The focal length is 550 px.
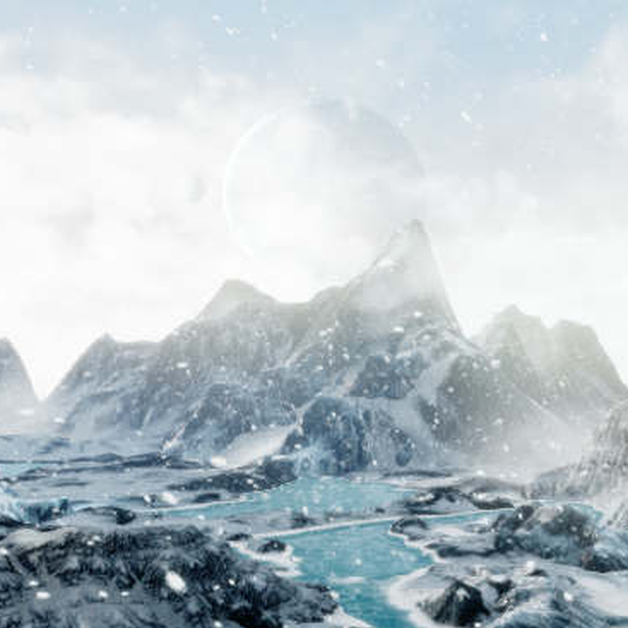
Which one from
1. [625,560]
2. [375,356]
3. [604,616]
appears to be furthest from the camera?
[375,356]

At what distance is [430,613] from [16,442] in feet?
226

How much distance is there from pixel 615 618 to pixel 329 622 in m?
4.67

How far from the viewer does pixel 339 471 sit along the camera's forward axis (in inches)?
1650

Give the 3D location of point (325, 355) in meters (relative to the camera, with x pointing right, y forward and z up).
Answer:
(2.11, 68.74, -5.13)

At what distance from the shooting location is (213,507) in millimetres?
25455

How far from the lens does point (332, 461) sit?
42.3m

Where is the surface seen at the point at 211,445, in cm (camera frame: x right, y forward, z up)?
(-845, 5274, -1165)

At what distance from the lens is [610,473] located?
25.0m

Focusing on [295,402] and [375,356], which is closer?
[375,356]

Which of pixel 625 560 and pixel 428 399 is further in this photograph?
pixel 428 399

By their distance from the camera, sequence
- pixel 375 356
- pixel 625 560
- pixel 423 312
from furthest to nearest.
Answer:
1. pixel 423 312
2. pixel 375 356
3. pixel 625 560

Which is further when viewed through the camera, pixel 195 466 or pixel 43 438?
pixel 43 438

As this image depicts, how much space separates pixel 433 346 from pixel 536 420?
13.6m

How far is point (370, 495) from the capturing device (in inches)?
1205

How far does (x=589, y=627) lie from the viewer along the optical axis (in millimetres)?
8146

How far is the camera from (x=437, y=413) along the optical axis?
48.6m

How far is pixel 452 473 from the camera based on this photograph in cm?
3828

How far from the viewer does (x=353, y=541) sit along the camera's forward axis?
1815 cm

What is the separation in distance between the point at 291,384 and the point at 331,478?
2194 cm

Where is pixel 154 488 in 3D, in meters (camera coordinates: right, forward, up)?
(-7.63, 30.85, -8.78)

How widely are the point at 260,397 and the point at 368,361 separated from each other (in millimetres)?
12530

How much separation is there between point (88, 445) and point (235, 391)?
24.4 m
